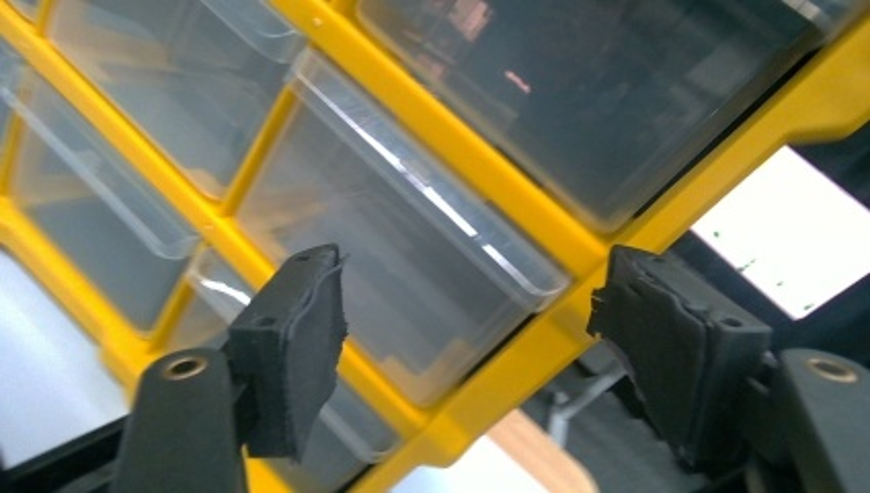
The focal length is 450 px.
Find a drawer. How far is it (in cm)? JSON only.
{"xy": [448, 280], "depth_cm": 15.6}
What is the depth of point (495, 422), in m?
0.155
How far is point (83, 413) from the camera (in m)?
0.210
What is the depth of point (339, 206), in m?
0.166
